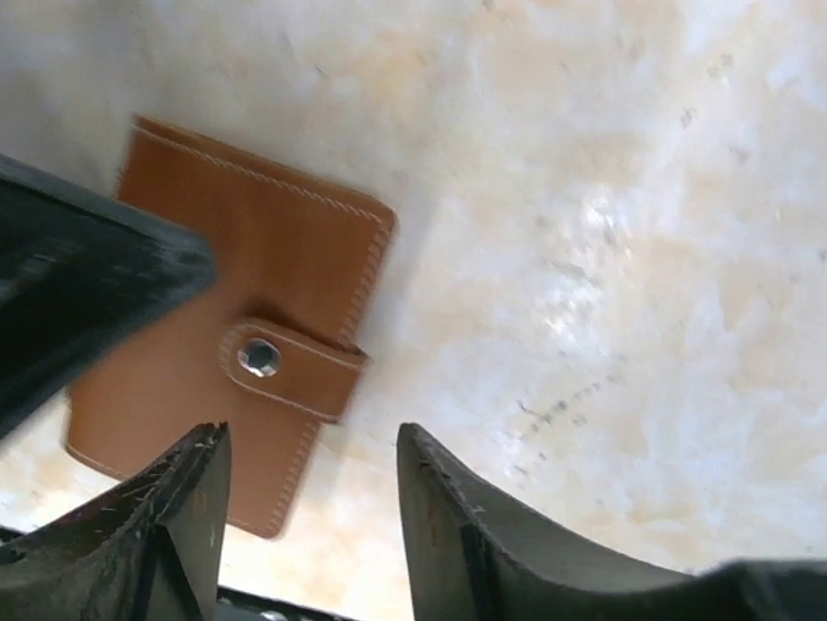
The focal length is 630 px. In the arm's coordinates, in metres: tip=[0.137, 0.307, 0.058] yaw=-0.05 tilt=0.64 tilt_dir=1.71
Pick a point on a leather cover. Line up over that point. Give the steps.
Leather cover: at (293, 229)
Where the gripper would land: (323, 400)
Offset right in the image: about -0.008 m
Offset up in the image: about 0.047 m
Image right, in the arm's axes = (cos(yaw), sin(yaw)) = (cos(-0.05), sin(-0.05)) = (0.999, -0.050)
Image up, in the arm's axes = (-sin(yaw), cos(yaw)) = (0.050, 0.999)
Move = offset right * image right + offset up * image up = -0.008 * (0.999, -0.050) + 0.047 * (0.050, 0.999) = (-0.006, 0.047) m
Target = tip + move = (0.137, 0.307) + (-0.006, 0.047) = (0.131, 0.354) m
Length of the move = sqrt((-0.006)^2 + 0.047^2) = 0.047 m
Lined up before moving (within 0.02 m)? 0.047 >= 0.02, so no
